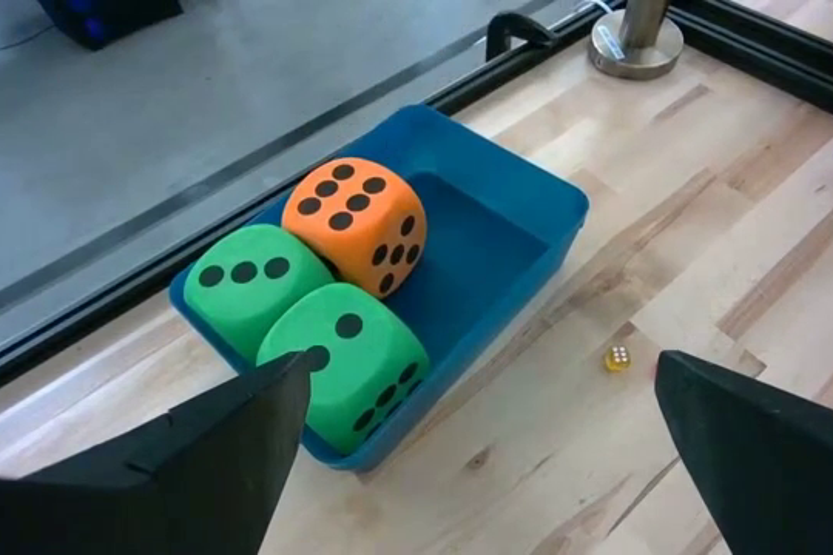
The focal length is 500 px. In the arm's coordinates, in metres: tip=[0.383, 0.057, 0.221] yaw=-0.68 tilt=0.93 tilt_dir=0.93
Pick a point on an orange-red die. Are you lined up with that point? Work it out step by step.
Orange-red die: pixel (355, 216)
Where the gripper would land if lowered vertically: (480, 524)
Gap right in the image ≈ -0.077 m
Gap up in the image ≈ 0.180 m
Image right, in the arm's axes = (cos(yaw), sin(yaw)) = (cos(-0.68), sin(-0.68)) = (0.778, -0.629)
Image up, in the arm's axes = (-sin(yaw), cos(yaw)) = (0.629, 0.778)
Move = gap right × image right + gap up × image up = -0.077 × (0.778, -0.629) + 0.180 × (0.629, 0.778) = (0.053, 0.188) m
Goal = tip + move = (0.383, 0.057) + (0.053, 0.188) = (0.436, 0.245) m
Length of the move = √(0.053² + 0.188²) = 0.195 m
Lined up (within 0.02 m)? 0.195 ≥ 0.02, so no
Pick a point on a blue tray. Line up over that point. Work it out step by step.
Blue tray: pixel (506, 210)
Where the gripper would land if lowered vertically: (480, 524)
Gap right in the image ≈ 0.034 m
Gap up in the image ≈ 0.245 m
Image right, in the arm's axes = (cos(yaw), sin(yaw)) = (cos(-0.68), sin(-0.68)) = (0.778, -0.629)
Image up, in the arm's axes = (-sin(yaw), cos(yaw)) = (0.629, 0.778)
Move = gap right × image right + gap up × image up = 0.034 × (0.778, -0.629) + 0.245 × (0.629, 0.778) = (0.181, 0.169) m
Goal = tip + move = (0.383, 0.057) + (0.181, 0.169) = (0.564, 0.226) m
Length of the move = √(0.181² + 0.169²) = 0.248 m
Lined up to begin with (within 0.02 m)? 0.248 ≥ 0.02, so no
